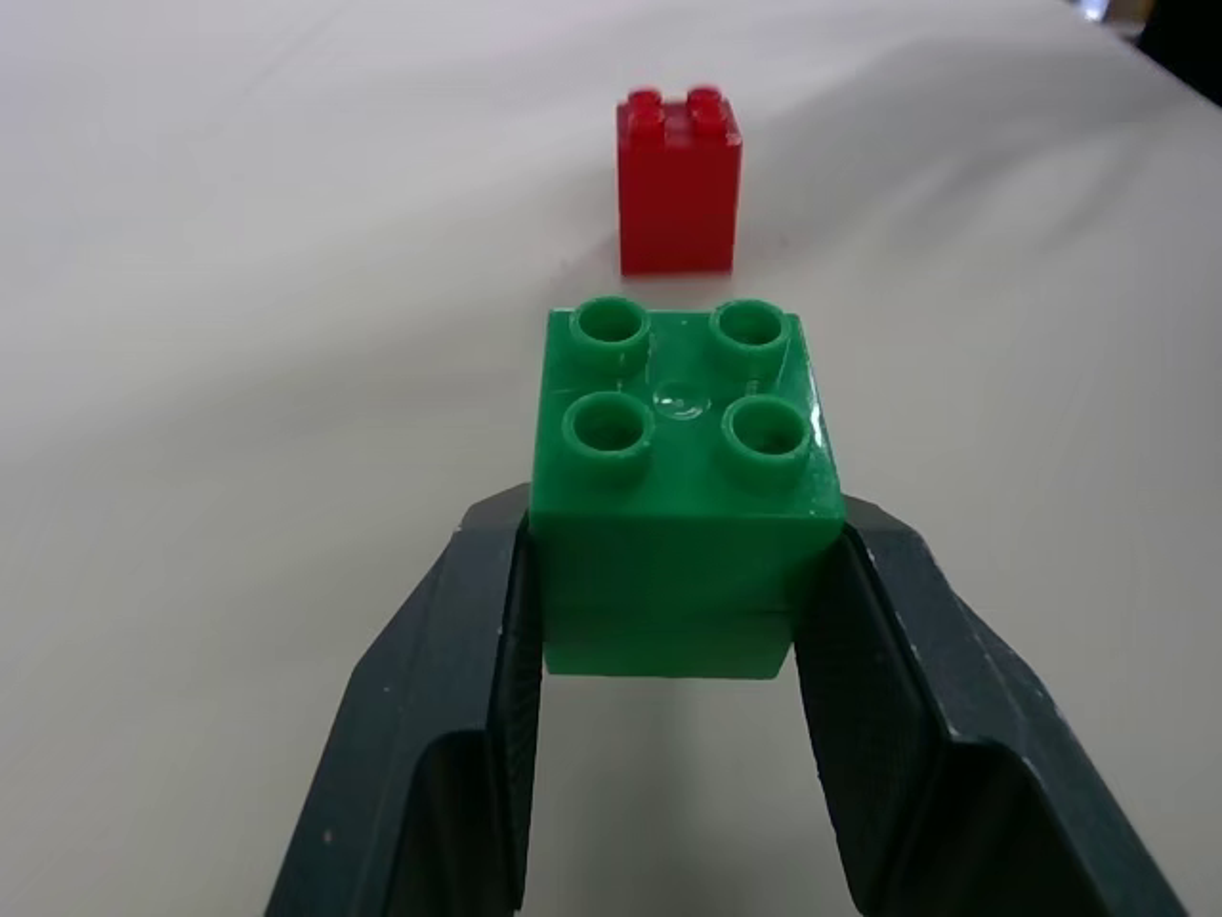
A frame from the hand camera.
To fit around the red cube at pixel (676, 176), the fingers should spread 3 centimetres.
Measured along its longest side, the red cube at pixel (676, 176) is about 5 centimetres.
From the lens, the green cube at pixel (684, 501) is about 8 centimetres away.
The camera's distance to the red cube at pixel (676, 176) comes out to 21 centimetres.
